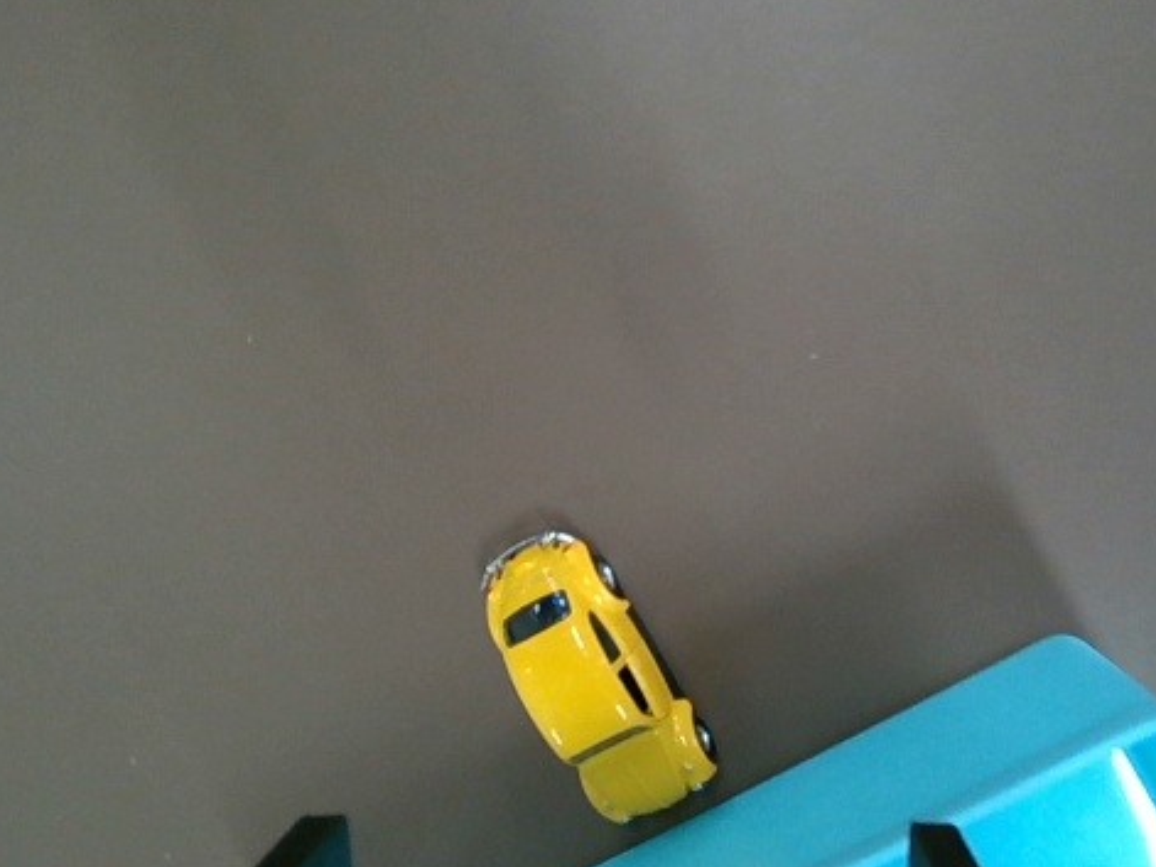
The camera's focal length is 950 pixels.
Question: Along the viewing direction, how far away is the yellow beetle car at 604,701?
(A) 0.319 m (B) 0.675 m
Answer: (A) 0.319 m

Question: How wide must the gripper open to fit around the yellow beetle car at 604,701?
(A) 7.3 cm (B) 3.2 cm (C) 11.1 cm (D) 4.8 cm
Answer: (D) 4.8 cm

